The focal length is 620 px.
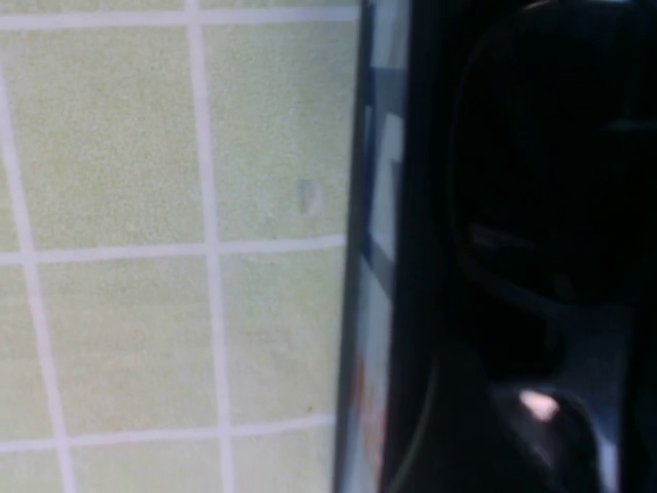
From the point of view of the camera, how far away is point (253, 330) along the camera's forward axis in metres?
0.161

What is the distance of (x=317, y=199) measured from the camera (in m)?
0.152

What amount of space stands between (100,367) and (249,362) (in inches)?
1.51

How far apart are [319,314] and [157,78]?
6.9 cm

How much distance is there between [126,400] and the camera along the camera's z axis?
166 mm

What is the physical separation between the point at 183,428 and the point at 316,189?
0.075 meters

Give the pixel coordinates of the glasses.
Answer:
(543, 185)

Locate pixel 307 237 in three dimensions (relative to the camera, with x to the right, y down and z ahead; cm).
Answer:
(-0.5, -0.5, 15.5)

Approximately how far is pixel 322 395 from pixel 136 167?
0.077 metres

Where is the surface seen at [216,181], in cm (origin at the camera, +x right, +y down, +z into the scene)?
(-2.6, -1.9, 14.9)

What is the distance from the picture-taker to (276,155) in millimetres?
148

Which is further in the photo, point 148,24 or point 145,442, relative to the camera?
point 145,442

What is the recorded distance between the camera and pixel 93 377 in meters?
0.163

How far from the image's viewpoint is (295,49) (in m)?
0.141

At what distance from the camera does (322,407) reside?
0.562 ft

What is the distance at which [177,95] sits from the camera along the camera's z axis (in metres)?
0.143
